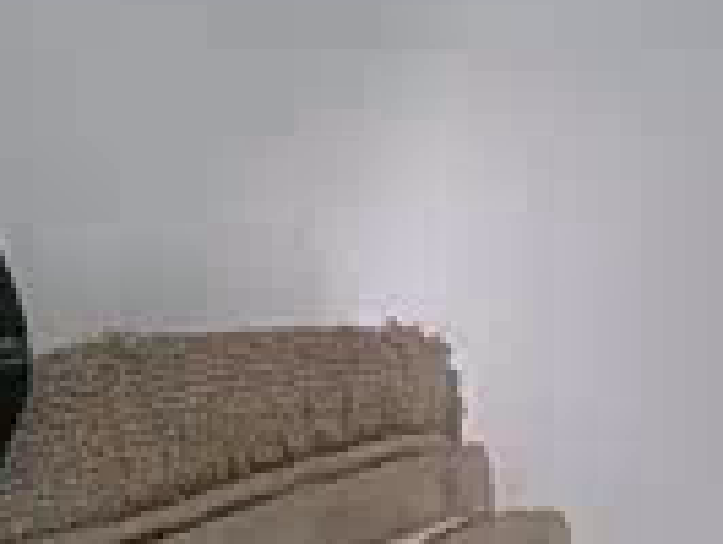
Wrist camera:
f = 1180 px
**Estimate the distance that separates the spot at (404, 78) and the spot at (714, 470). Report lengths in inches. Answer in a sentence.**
As the crow flies, the spot at (404, 78) to the spot at (714, 470) is 6.3 inches.

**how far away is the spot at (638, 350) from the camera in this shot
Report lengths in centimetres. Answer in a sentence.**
The spot at (638, 350) appears at a camera distance of 35.4 centimetres.

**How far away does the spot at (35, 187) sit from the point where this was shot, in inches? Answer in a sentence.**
The camera is separated from the spot at (35, 187) by 8.9 inches.

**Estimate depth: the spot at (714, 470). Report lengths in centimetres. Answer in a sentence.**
Along the camera's viewing axis, the spot at (714, 470) is 36.6 centimetres out.

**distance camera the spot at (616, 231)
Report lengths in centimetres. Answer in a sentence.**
Seen from the camera, the spot at (616, 231) lies at a depth of 36.3 centimetres.

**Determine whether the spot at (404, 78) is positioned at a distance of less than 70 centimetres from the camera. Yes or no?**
yes

